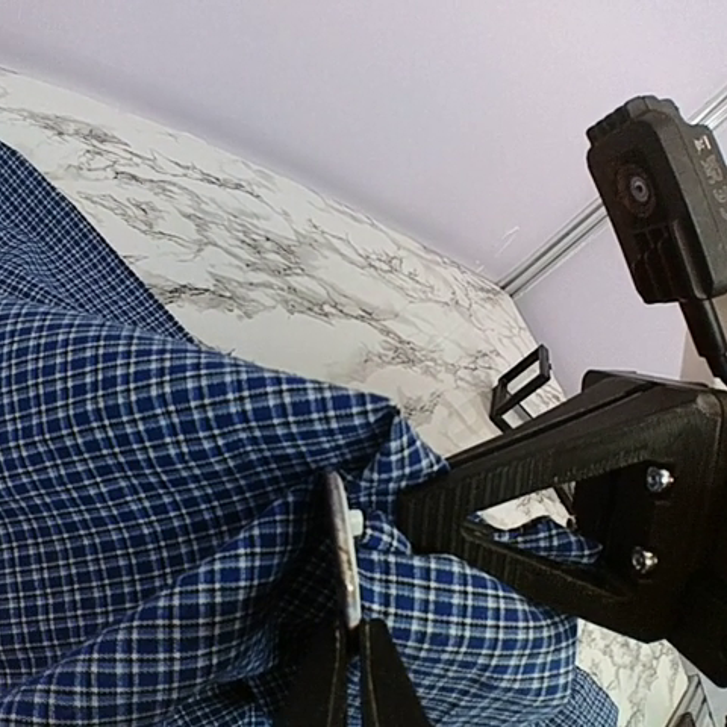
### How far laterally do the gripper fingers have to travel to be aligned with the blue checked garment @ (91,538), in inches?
Left 3.1 inches

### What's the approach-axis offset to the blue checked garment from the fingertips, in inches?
1.5 inches

